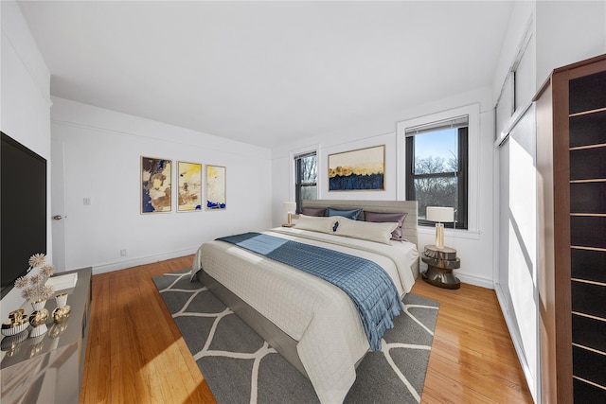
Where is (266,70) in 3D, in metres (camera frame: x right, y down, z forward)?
(-0.40, -1.44, 2.24)

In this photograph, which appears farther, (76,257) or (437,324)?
(76,257)

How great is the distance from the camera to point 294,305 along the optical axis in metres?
1.45

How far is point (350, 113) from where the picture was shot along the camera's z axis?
3381mm

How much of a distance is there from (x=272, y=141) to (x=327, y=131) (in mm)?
1435

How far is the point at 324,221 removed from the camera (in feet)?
11.0

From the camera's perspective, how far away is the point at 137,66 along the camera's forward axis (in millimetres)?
2148

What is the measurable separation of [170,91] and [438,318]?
13.3 feet

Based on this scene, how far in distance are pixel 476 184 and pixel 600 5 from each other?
1959 millimetres

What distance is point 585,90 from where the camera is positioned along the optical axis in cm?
89

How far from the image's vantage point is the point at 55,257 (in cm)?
283

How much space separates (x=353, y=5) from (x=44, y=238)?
318 centimetres

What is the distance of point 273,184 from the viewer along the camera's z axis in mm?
5582

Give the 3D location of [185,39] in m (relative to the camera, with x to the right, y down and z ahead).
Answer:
(-1.03, -1.43, 1.79)

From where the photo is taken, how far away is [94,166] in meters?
3.10

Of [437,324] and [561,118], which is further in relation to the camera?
[437,324]

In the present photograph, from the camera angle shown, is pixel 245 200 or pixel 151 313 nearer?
pixel 151 313

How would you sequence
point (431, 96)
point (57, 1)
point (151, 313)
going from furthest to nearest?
point (431, 96) → point (151, 313) → point (57, 1)

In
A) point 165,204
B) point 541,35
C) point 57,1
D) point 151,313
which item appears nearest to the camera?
point 541,35

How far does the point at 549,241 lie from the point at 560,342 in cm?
44

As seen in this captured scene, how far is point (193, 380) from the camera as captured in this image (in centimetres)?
137

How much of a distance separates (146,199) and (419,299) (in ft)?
14.6

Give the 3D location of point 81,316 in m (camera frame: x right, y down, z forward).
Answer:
(-1.47, 0.76, 1.35)
